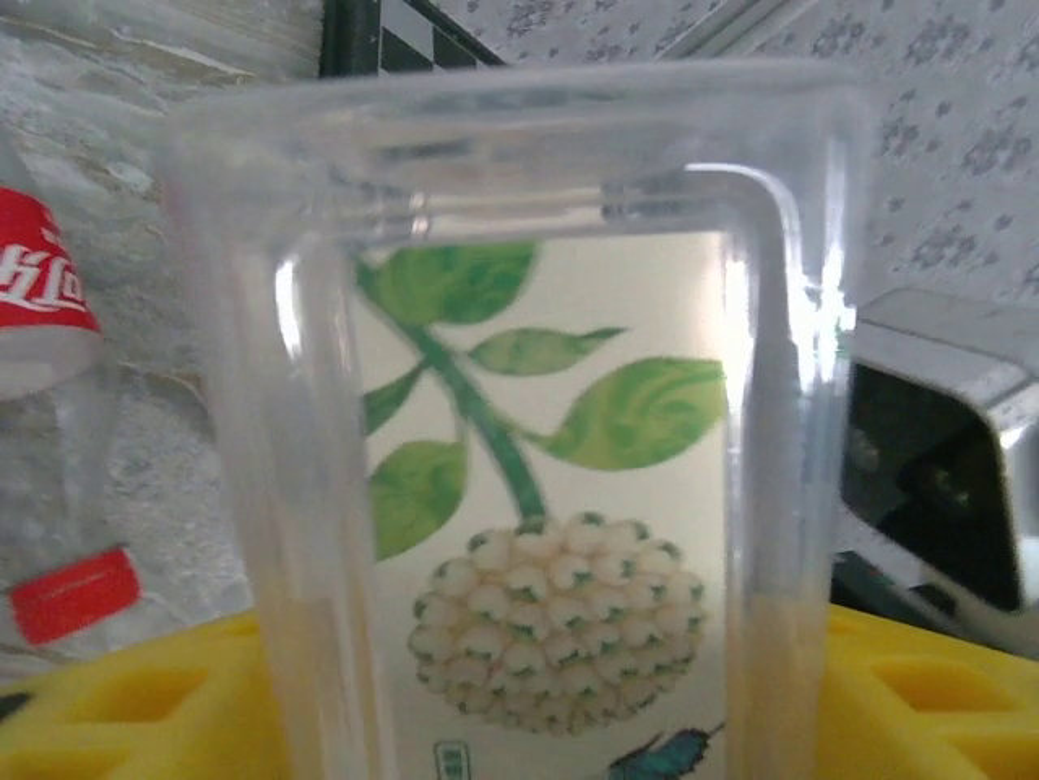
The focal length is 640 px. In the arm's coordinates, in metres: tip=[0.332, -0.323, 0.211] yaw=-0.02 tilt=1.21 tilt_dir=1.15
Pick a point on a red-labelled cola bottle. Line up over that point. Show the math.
Red-labelled cola bottle: pixel (41, 293)
Where the gripper would land: (536, 630)
Gap right in the picture ≈ -0.073 m
Gap up in the picture ≈ 0.103 m
Picture right, in the arm's axes = (cos(yaw), sin(yaw)) = (cos(-0.02), sin(-0.02)) = (1.000, -0.020)
Picture up, in the arm's axes = (-sin(yaw), cos(yaw)) = (0.020, 1.000)
Move = gap right × picture right + gap up × picture up = -0.073 × (1.000, -0.020) + 0.103 × (0.020, 1.000) = (-0.071, 0.104) m
New position = tip + move = (0.332, -0.323) + (-0.071, 0.104) = (0.261, -0.219) m
Distance to move = √((-0.071)² + 0.104²) = 0.126 m
Lined up before the move (within 0.02 m)? 0.126 ≥ 0.02, so no
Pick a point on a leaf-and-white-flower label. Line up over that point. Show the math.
Leaf-and-white-flower label: pixel (544, 488)
Where the gripper would land: (536, 630)
Gap right in the picture ≈ -0.028 m
Gap up in the picture ≈ 0.003 m
Picture right, in the arm's axes = (cos(yaw), sin(yaw)) = (cos(-0.02), sin(-0.02)) = (1.000, -0.020)
Picture up, in the arm's axes = (-sin(yaw), cos(yaw)) = (0.020, 1.000)
Move = gap right × picture right + gap up × picture up = -0.028 × (1.000, -0.020) + 0.003 × (0.020, 1.000) = (-0.028, 0.004) m
New position = tip + move = (0.332, -0.323) + (-0.028, 0.004) = (0.304, -0.319) m
Distance to move = √((-0.028)² + 0.004²) = 0.028 m
Lined up before the move (within 0.02 m)? 0.028 ≥ 0.02, so no
